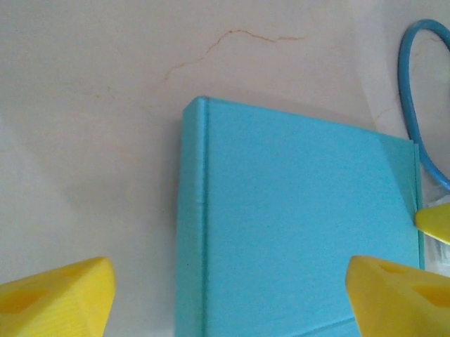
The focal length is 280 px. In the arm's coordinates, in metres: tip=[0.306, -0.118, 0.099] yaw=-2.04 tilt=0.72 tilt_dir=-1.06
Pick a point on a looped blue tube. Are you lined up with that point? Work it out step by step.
Looped blue tube: at (438, 28)
Going straight down, the gripper lands at: (186, 250)
Error right in the picture ≈ 0.293 m
Error up in the picture ≈ 0.212 m
Picture right, in the arm's axes = (cos(yaw), sin(yaw)) = (cos(-2.04), sin(-2.04)) = (-0.452, -0.892)
Picture up, in the arm's axes = (-sin(yaw), cos(yaw)) = (0.892, -0.452)
Move = error right × picture right + error up × picture up = 0.293 × (-0.452, -0.892) + 0.212 × (0.892, -0.452) = (0.057, -0.357) m
Target = tip + move = (0.306, -0.118) + (0.057, -0.357) = (0.363, -0.475) m
Distance to move = √(0.057² + (-0.357)²) = 0.362 m
Lined up (within 0.02 m)? 0.362 ≥ 0.02, so no
